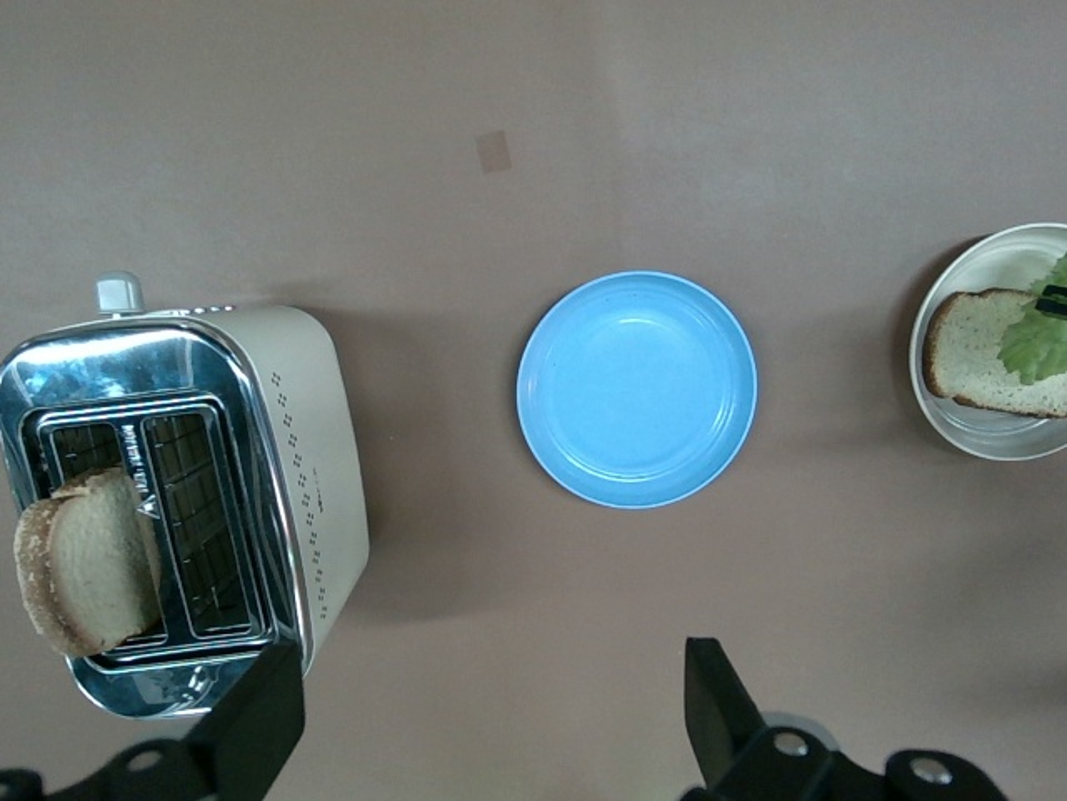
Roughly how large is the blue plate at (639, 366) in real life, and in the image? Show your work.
Actual size ≈ 20.0 cm
Edge pixels: (517, 390), (756, 390)
Size in the image = 756 - 517 = 239 px
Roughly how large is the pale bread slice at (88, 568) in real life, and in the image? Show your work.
Actual size ≈ 9.6 cm
Edge pixels: (56, 491), (120, 643)
Size in the image = √((120 - 56)² + (643 - 491)²) = 165 px
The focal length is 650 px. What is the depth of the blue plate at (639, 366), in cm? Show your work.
Depth = focal length · actual size / size in the image = 650 · 20.0 / 239 = 54.4 cm
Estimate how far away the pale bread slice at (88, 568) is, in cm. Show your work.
Depth = focal length · actual size / size in the image = 650 · 9.6 / 165 = 37.8 cm
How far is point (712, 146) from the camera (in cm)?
52.0
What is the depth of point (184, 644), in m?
0.393
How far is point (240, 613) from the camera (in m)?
0.402
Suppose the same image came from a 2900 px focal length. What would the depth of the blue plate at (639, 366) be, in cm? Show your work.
Depth = focal length · actual size / size in the image = 2900 · 20.0 / 239 = 242.7 cm
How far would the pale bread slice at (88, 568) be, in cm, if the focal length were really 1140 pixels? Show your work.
Depth = focal length · actual size / size in the image = 1140 · 9.6 / 165 = 66.3 cm
